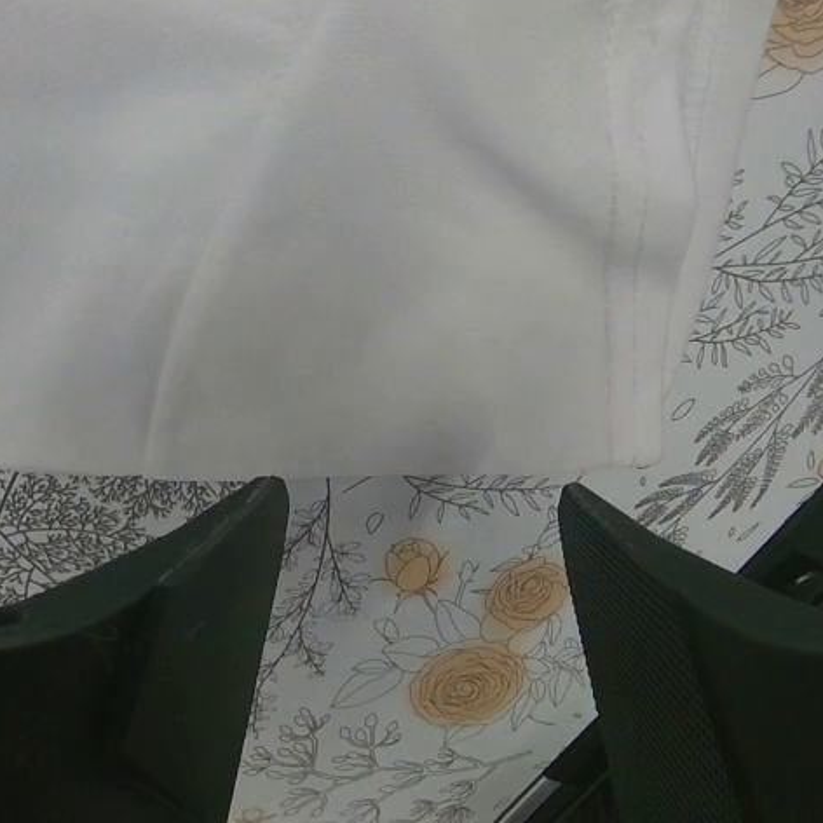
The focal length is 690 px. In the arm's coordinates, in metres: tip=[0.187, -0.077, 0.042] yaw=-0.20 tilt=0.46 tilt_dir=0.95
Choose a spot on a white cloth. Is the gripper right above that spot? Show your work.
White cloth: at (211, 231)
Going straight down, the gripper lands at: (395, 427)
Offset right in the picture ≈ -0.039 m
Offset up in the picture ≈ 0.052 m
Picture right, in the arm's axes = (cos(yaw), sin(yaw)) = (cos(-0.20), sin(-0.20)) = (0.980, -0.199)
Picture up, in the arm's axes = (-sin(yaw), cos(yaw)) = (0.199, 0.980)
Move = offset right × picture right + offset up × picture up = -0.039 × (0.980, -0.199) + 0.052 × (0.199, 0.980) = (-0.028, 0.059) m
Target = tip + move = (0.187, -0.077) + (-0.028, 0.059) = (0.159, -0.018) m
Length of the move = √((-0.028)² + 0.059²) = 0.065 m
Lined up (within 0.02 m)? 0.065 ≥ 0.02, so no
